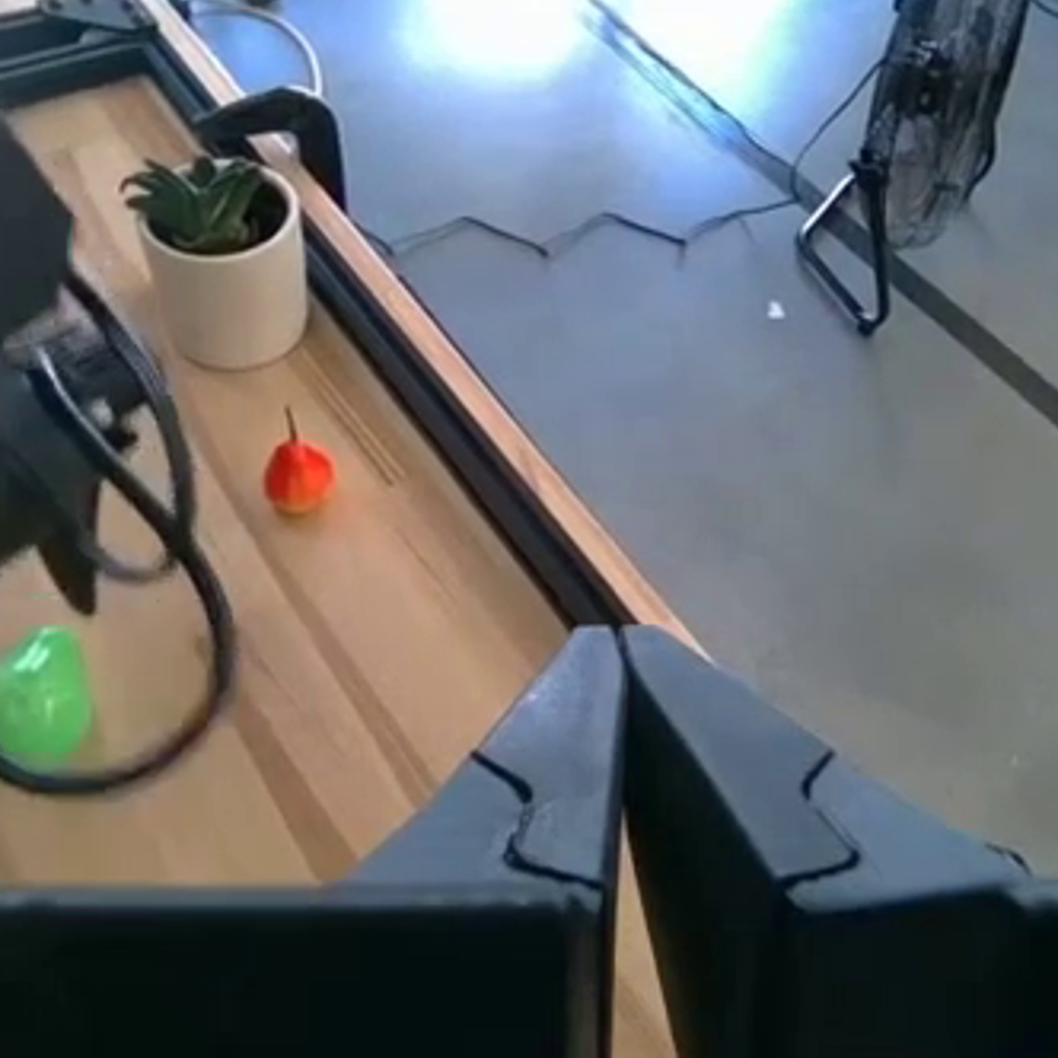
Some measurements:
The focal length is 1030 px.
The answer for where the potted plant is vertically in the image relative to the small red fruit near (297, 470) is up.
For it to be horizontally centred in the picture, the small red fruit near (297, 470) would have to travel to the right.
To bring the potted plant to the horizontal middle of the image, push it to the right.
